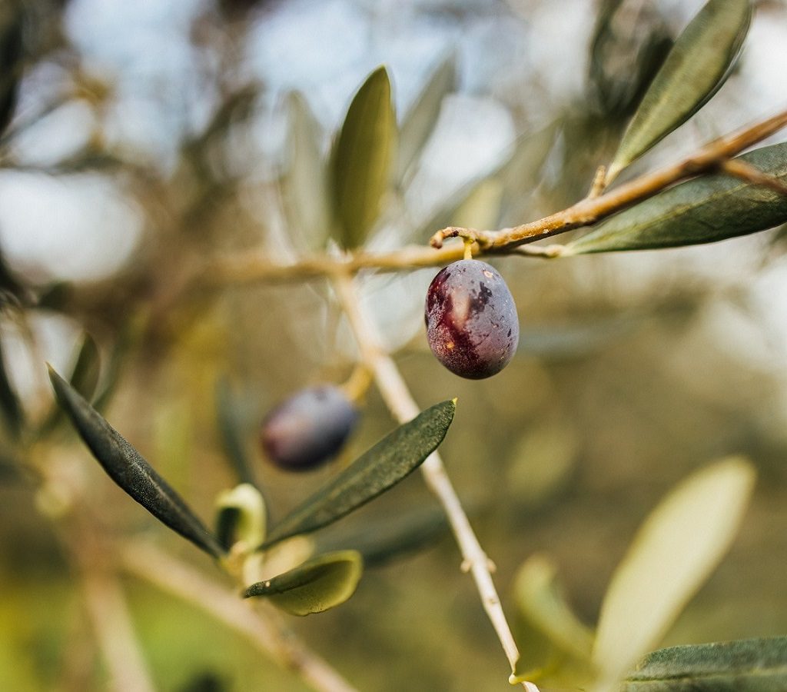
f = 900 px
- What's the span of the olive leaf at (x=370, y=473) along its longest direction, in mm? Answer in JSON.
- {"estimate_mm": 39}
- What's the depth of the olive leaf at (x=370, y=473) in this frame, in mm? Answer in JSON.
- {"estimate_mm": 150}
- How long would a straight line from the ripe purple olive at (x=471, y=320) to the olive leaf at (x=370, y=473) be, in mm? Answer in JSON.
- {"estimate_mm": 31}
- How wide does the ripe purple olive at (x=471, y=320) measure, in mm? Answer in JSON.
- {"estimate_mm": 14}
